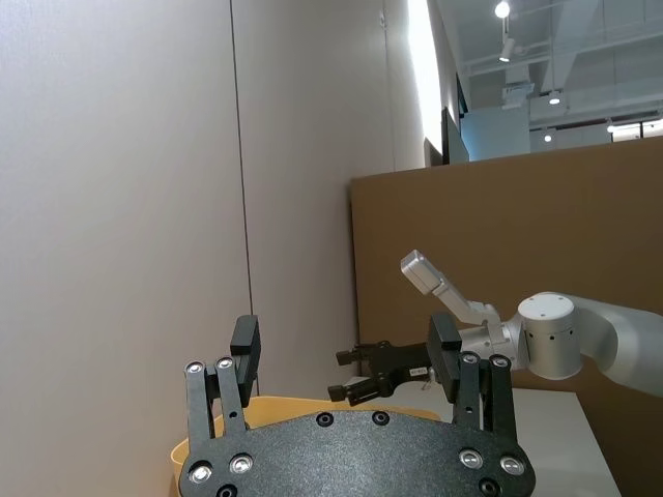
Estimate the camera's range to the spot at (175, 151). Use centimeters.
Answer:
51.5 cm
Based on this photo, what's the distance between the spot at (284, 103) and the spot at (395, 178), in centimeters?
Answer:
35.0 cm
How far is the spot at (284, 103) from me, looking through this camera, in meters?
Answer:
0.784 m
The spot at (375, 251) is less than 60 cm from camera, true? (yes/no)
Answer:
no
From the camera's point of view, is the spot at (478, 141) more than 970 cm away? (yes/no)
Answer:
no
